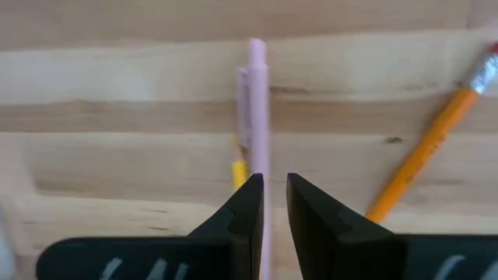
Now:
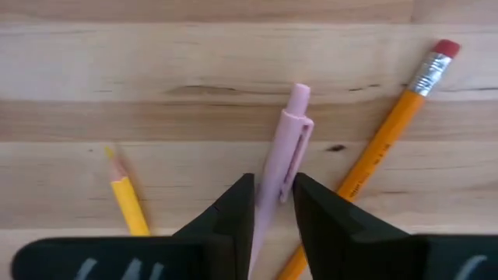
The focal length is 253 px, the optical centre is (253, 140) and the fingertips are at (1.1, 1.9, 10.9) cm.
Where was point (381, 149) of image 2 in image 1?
[436, 141]
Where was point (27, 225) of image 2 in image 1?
[134, 197]
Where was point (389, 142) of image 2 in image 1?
[444, 135]
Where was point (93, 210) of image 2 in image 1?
[192, 188]
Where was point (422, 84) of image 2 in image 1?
[477, 81]
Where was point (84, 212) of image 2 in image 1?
[184, 190]
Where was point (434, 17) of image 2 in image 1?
[491, 22]
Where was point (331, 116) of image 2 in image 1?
[388, 112]
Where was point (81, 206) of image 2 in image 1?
[182, 184]
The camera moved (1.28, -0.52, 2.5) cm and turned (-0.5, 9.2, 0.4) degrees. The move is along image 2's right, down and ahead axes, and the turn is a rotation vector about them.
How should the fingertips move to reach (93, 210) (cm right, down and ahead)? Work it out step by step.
Same point in image 1: (192, 188)
Lens distortion: small
Without the rotation = (192, 188) rotated by (0.5, -9.2, -0.4) degrees = (147, 189)
Parallax in x = 147 − 93 = 54 px
Pixels from centre = 147 − 253 = -106 px
Depth = (focal length × move right − pixels from centre × move ahead) / parallax = (253 × 1.28 − (-106) × 2.5) / 54 = (323.84 − (-265)) / 54 = 588.84 / 54 = 10.9 cm
Right of the camera = (x − centre x) × depth / focal length = (93 − 253) × 10.9 / 253 = -6.9 cm
Down from the camera = (y − centre y) × depth / focal length = (210 − 140) × 10.9 / 253 = 3.0 cm
From the fingertips = (right, down, depth) − fingertips = (-6.9, 3.0, 10.9) − (1.1, 1.9, 10.9) = (-8.0, 1.1, 0.0) cm
If I closed now, would that point be between the fingertips? no
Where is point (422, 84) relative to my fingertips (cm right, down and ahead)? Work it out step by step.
Same point in image 1: (477, 81)
Lens distortion: small
Without the rotation = (477, 81) rotated by (0.5, -9.2, -0.4) degrees = (413, 84)
Parallax in x = 413 − 422 = -9 px, too small to triangulate
Estimated depth ≈ 9.5 cm
Right of the camera = (x − centre x) × depth / focal length = (422 − 253) × 9.5 / 253 = 6.3 cm
Down from the camera = (y − centre y) × depth / focal length = (84 − 140) × 9.5 / 253 = -2.1 cm
From the fingertips = (right, down, depth) − fingertips = (6.3, -2.1, 9.5) − (1.1, 1.9, 10.9) = (5.2, -4.0, -1.4) cm
If I closed now, would that point be between the fingertips? no
